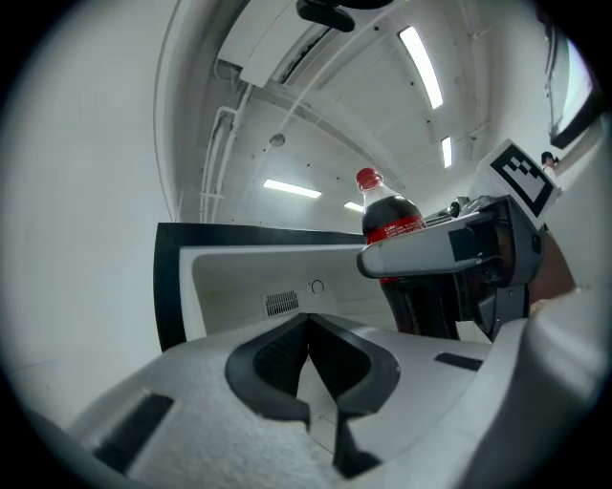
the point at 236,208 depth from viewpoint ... 3.940 meters
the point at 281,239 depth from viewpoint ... 0.154 meters
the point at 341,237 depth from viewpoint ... 0.220 meters
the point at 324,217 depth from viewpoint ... 5.537 meters
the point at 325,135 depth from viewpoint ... 2.283 meters
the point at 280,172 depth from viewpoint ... 3.057 meters
